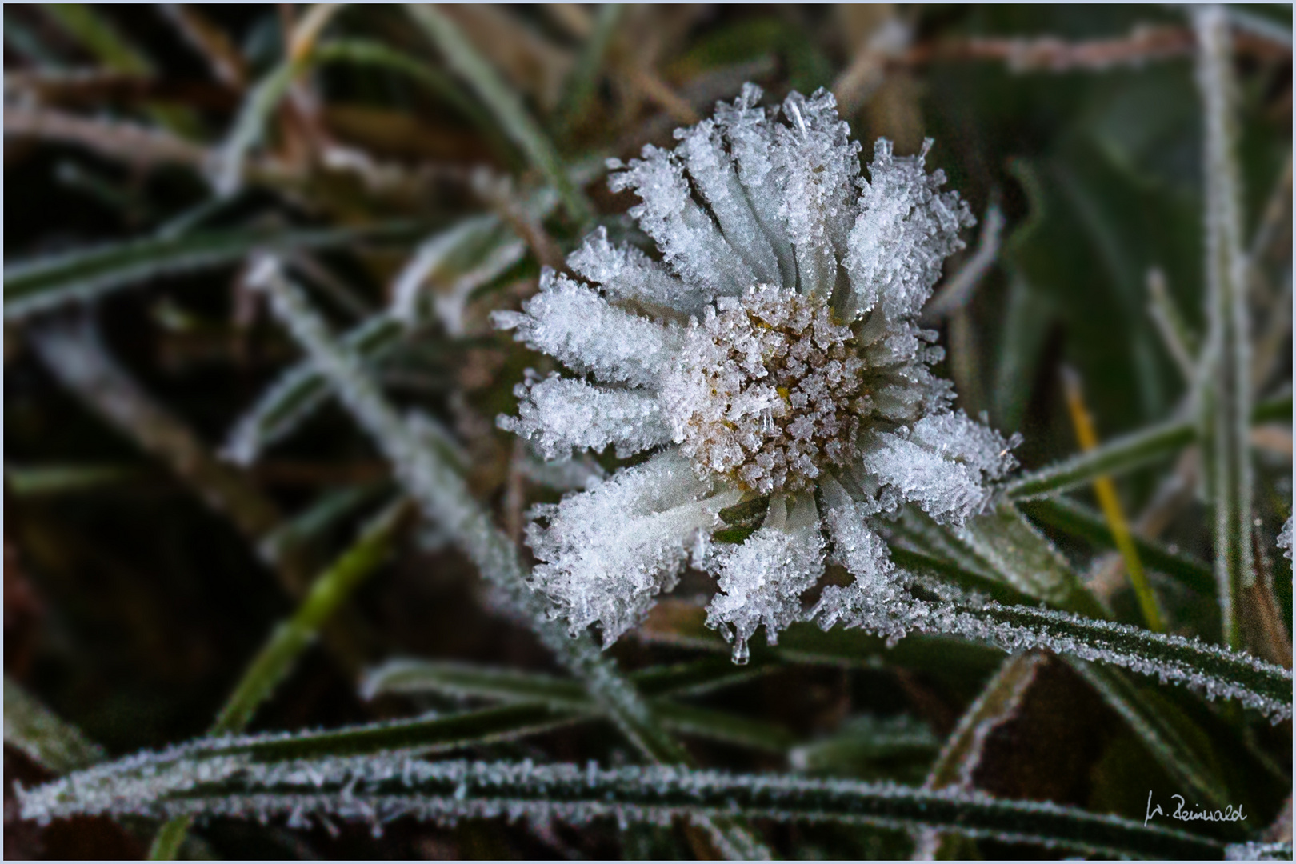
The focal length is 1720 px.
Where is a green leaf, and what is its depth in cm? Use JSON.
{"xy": [581, 700], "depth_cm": 7.5}
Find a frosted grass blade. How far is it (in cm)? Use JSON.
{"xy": [1126, 452], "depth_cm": 7.6}
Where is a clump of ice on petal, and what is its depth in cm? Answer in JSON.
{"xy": [622, 542], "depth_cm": 5.8}
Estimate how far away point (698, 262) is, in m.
0.06
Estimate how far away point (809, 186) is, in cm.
5.9
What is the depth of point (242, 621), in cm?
10.0
